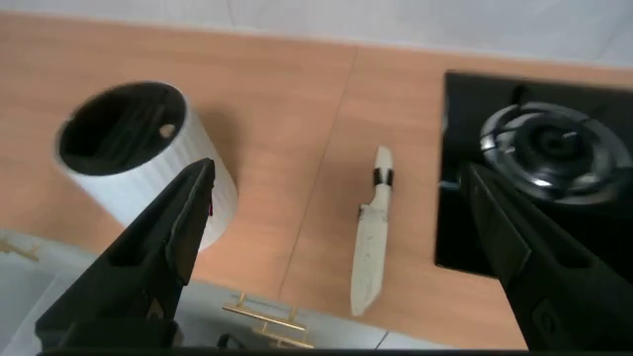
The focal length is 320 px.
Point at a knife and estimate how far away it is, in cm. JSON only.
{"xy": [368, 268], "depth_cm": 43.6}
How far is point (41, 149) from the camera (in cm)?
62.2
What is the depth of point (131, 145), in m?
0.338
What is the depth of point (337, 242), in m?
0.474
